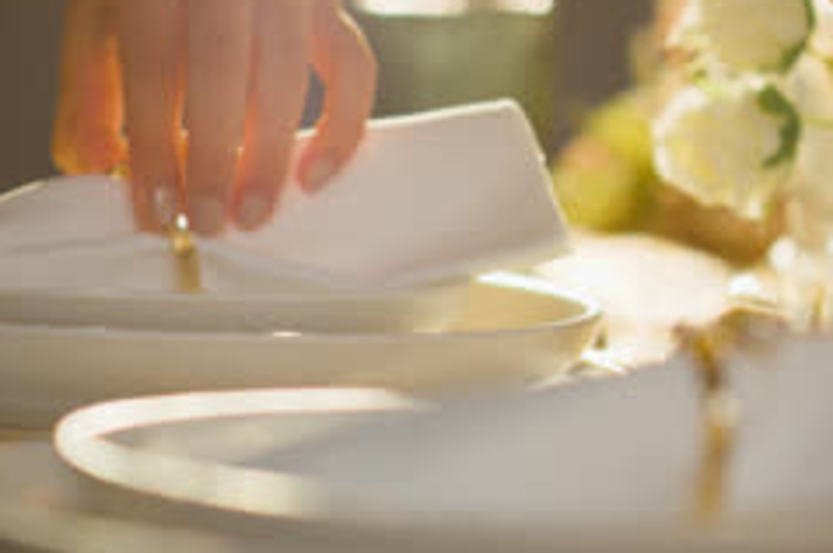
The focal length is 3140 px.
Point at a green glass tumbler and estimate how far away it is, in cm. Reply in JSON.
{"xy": [463, 47], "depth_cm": 147.1}
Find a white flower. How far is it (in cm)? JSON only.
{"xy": [747, 5], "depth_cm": 110.9}
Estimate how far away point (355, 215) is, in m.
1.006
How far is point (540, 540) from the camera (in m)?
0.639
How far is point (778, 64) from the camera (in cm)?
112.4
